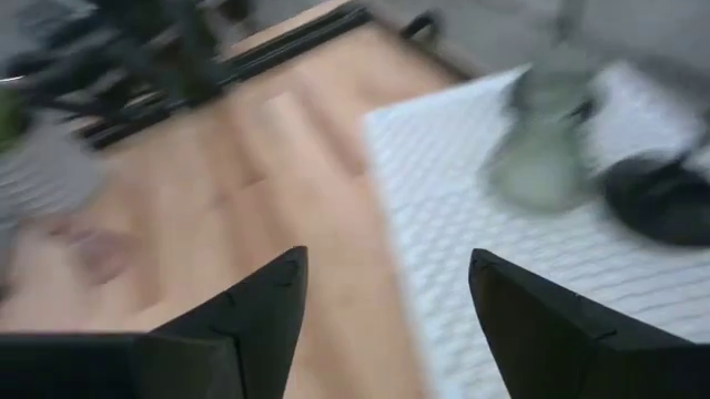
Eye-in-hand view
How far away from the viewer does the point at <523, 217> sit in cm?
23.4 cm
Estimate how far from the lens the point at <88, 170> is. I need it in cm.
57.8 cm
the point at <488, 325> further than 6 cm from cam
yes
